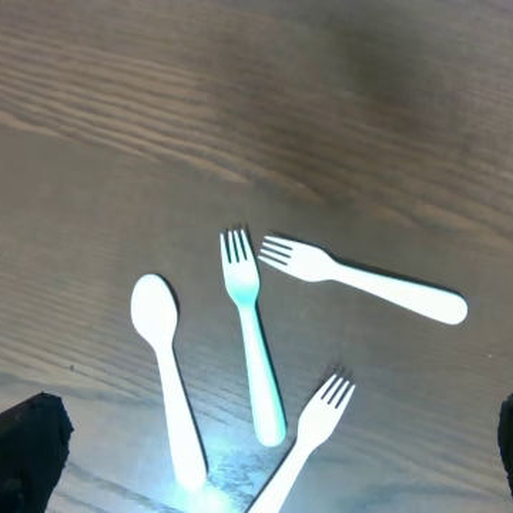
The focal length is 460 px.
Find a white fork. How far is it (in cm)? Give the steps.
Position in the image: (298, 258)
Edges: (263, 248), (464, 314)
Span in the image = √((464 − 263)² + (314 − 248)²) = 212 px
Actual span ≈ 16.0 cm
Depth = focal length × actual span / span in the image = 460 × 16.0 / 212 = 34.7 cm
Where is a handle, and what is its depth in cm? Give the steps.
Position in the image: (270, 422)
Edges: (252, 306), (273, 444)
Span in the image = √((273 − 252)² + (444 − 306)²) = 140 px
Actual span ≈ 10.2 cm
Depth = focal length × actual span / span in the image = 460 × 10.2 / 140 = 33.5 cm
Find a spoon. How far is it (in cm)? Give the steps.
Position in the image: (153, 308)
Edges: (144, 275), (198, 488)
Span in the image = √((198 − 144)² + (488 − 275)²) = 220 px
Actual span ≈ 16.2 cm
Depth = focal length × actual span / span in the image = 460 × 16.2 / 220 = 33.9 cm
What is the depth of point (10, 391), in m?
0.348
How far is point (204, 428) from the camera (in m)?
0.343
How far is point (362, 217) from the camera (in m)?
0.360
